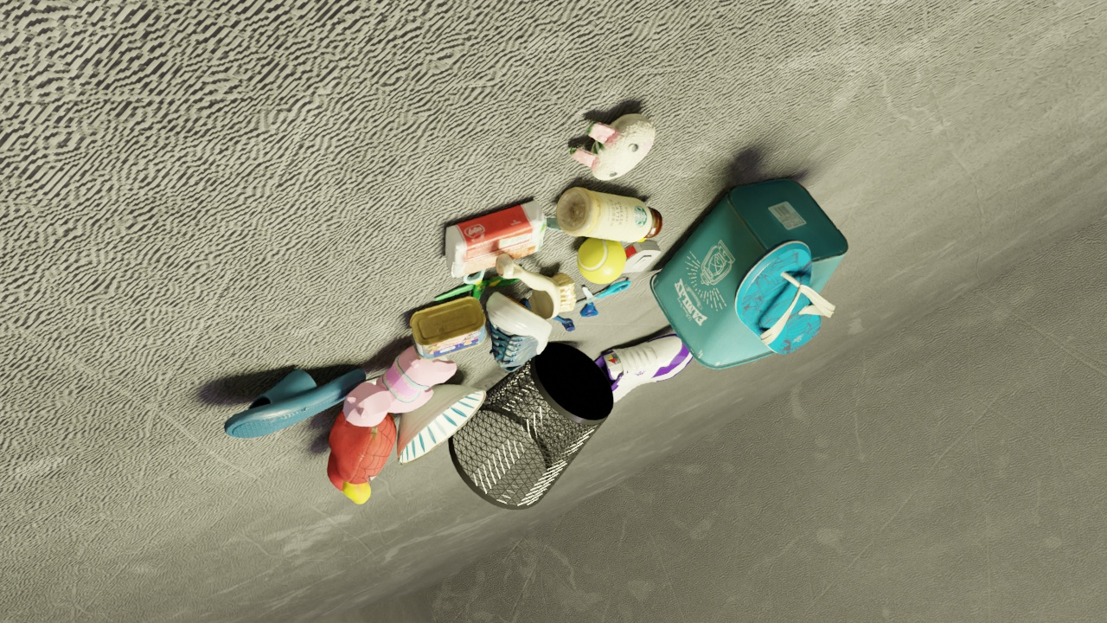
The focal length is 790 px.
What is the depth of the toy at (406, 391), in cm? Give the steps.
Opposite edges: (353, 424), (440, 359)
Physical span parallel to the image plane ≈ 15.1 cm
Span in pixels = √((440 - 353)² + (424 - 359)²) = 109 px
Distance = focal length · physical span / span in pixels = 790 · 15.1 / 109 = 109.4 cm
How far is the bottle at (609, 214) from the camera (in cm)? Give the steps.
Opposite edges: (556, 207), (661, 228)
Physical span parallel to the image plane ≈ 13.1 cm
Span in pixels = √((661 - 556)² + (228 - 207)²) = 107 px
Distance = focal length · physical span / span in pixels = 790 · 13.1 / 107 = 96.7 cm
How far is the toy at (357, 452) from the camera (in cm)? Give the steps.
Opposite edges: (339, 412), (361, 504)
Physical span parallel to the image plane ≈ 14.9 cm
Span in pixels = √((361 - 339)² + (504 - 412)²) = 95 px
Distance = focal length · physical span / span in pixels = 790 · 14.9 / 95 = 123.9 cm
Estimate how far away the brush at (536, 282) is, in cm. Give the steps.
Opposite edges: (497, 273), (576, 299)
Physical span parallel to the image plane ≈ 10.6 cm
Span in pixels = √((576 - 497)² + (299 - 273)²) = 83 px
Distance = focal length · physical span / span in pixels = 790 · 10.6 / 83 = 100.9 cm
